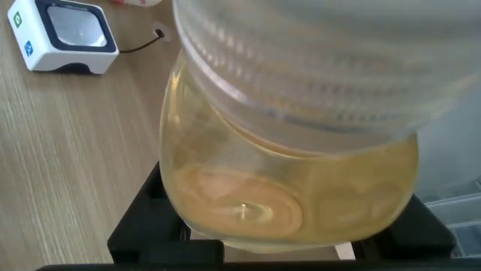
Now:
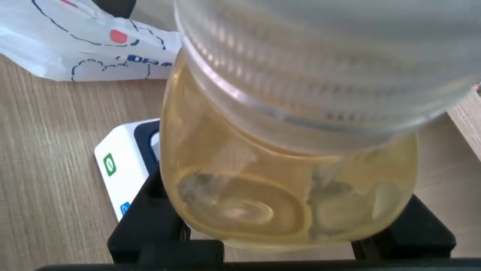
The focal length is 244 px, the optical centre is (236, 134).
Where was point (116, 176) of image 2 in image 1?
[23, 25]
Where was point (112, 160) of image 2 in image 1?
[19, 16]
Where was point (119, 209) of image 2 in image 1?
[24, 45]
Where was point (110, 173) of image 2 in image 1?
[19, 24]
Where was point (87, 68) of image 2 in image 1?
out of view
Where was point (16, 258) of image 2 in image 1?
out of view
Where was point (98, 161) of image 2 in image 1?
[12, 18]
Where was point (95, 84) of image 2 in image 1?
out of view
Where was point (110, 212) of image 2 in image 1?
[19, 50]
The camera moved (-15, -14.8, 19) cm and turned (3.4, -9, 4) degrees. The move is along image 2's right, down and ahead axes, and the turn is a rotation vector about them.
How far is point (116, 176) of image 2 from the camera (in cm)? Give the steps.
In image 1: (23, 25)
Lens distortion: small
With the camera's turn undone = (23, 25) rotated by (-3.4, 9, -4) degrees = (81, 65)
Shift in y = 65 - 176 = -111 px
Pixels from centre = 65 - 134 = -69 px
Depth = (focal length × move down - pixels from centre × move ahead) / shift = (244 × (-14.8) - (-69) × 19) / (-111) = (-3611.2 - (-1311)) / (-111) = -2300.2 / (-111) = 20.7 cm
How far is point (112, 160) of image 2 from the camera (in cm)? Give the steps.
In image 1: (19, 16)
Lens distortion: small
With the camera's turn undone = (19, 16) rotated by (-3.4, 9, -4) degrees = (78, 57)
Shift in y = 57 - 160 = -103 px
Pixels from centre = 57 - 134 = -77 px
Depth = (focal length × move down - pixels from centre × move ahead) / shift = (244 × (-14.8) - (-77) × 19) / (-103) = (-3611.2 - (-1463)) / (-103) = -2148.2 / (-103) = 20.9 cm
